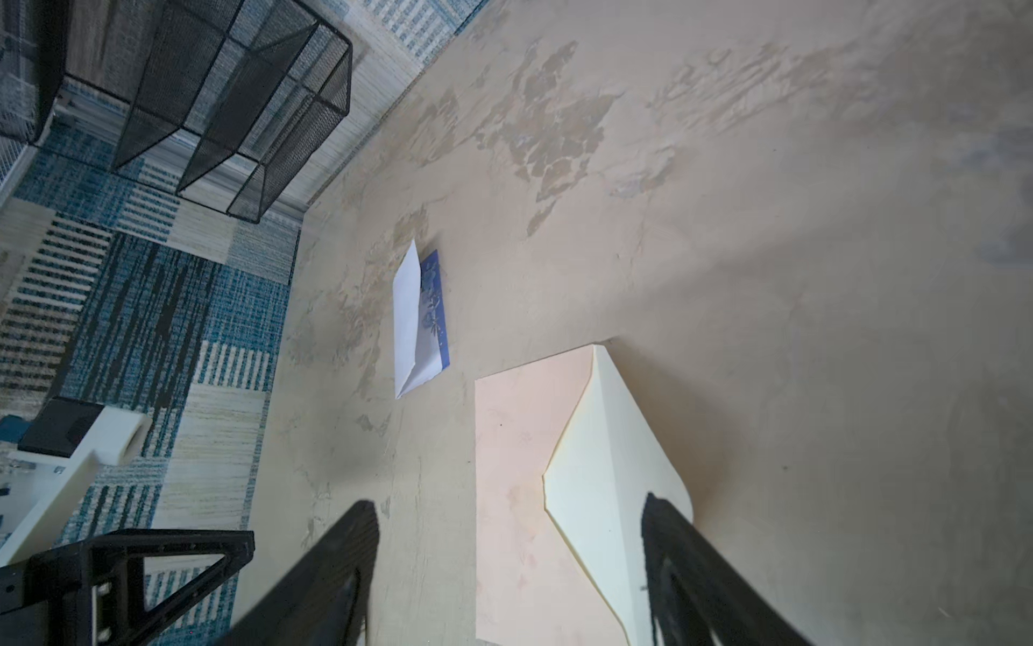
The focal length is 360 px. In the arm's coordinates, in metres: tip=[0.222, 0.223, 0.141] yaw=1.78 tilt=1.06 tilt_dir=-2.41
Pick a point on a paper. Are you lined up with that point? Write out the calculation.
Paper: pixel (414, 279)
Spot straight below the gripper: (676, 503)
Error right in the image ≈ -0.207 m
Error up in the image ≈ 0.180 m
Image right, in the arm's axes = (cos(yaw), sin(yaw)) = (cos(1.78), sin(1.78)) = (-0.208, 0.978)
Image up, in the arm's axes = (-sin(yaw), cos(yaw)) = (-0.978, -0.208)
Move = error right × image right + error up × image up = -0.207 × (-0.208, 0.978) + 0.180 × (-0.978, -0.208) = (-0.133, -0.240) m
New position = tip + move = (0.222, 0.223) + (-0.133, -0.240) = (0.089, -0.017) m
Length of the move = √((-0.133)² + (-0.240)²) = 0.274 m
Lined up (within 0.02 m)? 0.274 ≥ 0.02, so no
